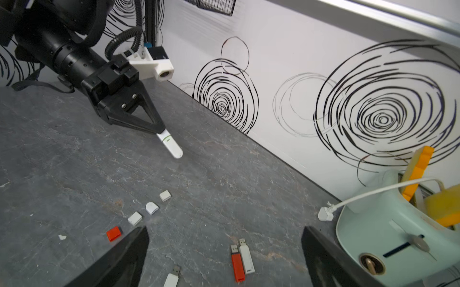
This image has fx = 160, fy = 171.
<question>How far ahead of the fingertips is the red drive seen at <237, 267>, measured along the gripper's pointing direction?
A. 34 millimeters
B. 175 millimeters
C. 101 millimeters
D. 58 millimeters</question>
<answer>C.</answer>
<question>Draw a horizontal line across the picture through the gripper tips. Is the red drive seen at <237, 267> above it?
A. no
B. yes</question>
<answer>A.</answer>
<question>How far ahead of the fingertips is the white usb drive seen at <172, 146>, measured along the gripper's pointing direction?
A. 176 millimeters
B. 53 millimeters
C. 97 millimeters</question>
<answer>A.</answer>
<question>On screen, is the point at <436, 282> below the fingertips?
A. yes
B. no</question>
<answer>A.</answer>
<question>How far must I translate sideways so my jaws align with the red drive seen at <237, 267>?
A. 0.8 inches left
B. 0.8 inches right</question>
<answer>B.</answer>
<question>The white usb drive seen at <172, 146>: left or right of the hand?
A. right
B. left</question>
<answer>B.</answer>
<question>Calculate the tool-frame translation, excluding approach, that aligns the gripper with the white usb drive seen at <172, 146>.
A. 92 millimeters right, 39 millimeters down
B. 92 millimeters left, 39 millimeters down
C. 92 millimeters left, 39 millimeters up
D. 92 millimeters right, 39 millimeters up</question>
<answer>B.</answer>
